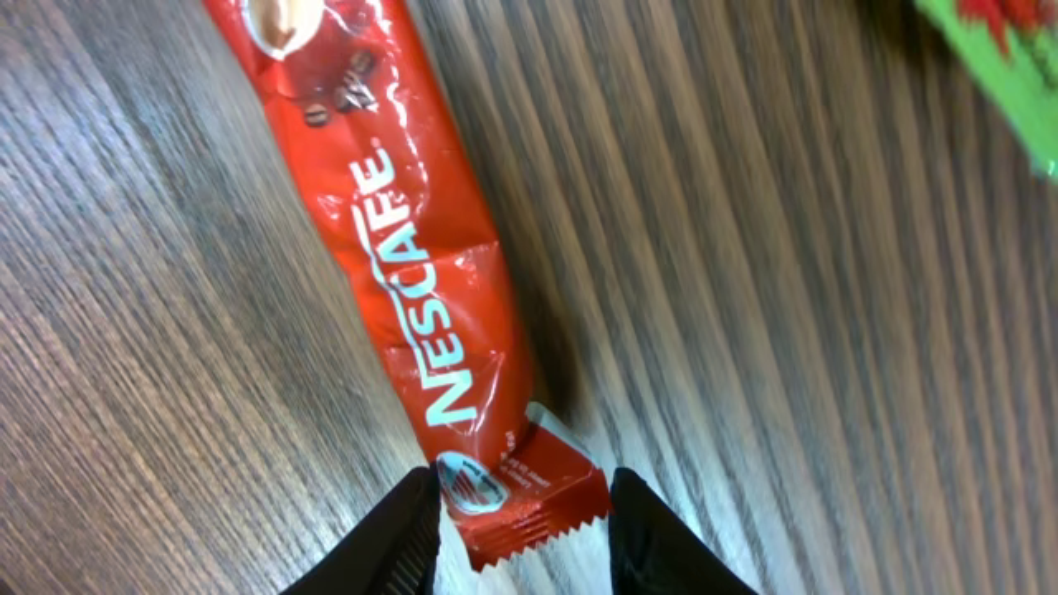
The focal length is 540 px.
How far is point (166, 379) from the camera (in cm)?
10.2
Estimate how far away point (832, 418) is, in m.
0.110
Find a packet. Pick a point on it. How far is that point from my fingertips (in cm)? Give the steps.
Where the fingertips would meet: pixel (522, 492), depth ≈ 9.5 cm
Packet: pixel (328, 52), depth ≈ 7.7 cm
Forward = object depth - fingertip depth = 7.7 - 9.5 = -1.8 cm
Right of the fingertips ≈ -2.8 cm
Down from the fingertips ≈ -7.0 cm
Distance = sqrt(forward^2 + right^2 + down^2) = sqrt((-1.8)^2 + (-2.8)^2 + (-7.0)^2) = 7.8 cm
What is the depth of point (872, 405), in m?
0.110
